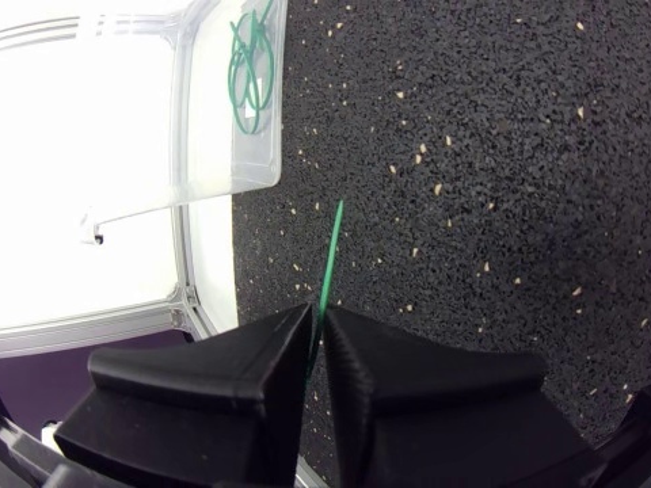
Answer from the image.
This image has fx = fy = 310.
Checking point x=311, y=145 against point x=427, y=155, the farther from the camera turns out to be point x=311, y=145.
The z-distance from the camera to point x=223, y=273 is 0.508 metres.
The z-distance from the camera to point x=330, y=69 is 0.197 metres.
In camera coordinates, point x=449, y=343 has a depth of 0.156 metres.
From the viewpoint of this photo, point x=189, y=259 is 0.721 metres away.
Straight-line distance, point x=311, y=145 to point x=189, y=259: 0.603 metres.
